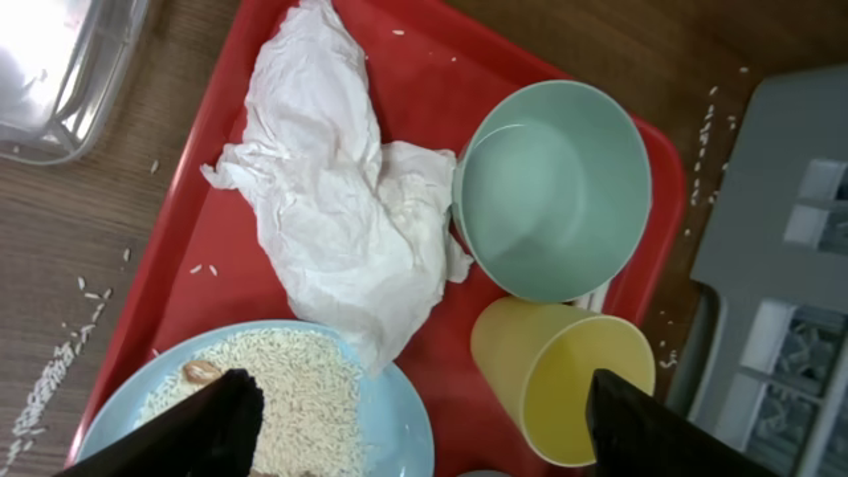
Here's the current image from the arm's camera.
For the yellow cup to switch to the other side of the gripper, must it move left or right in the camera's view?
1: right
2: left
2
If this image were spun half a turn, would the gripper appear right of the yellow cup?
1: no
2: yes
2
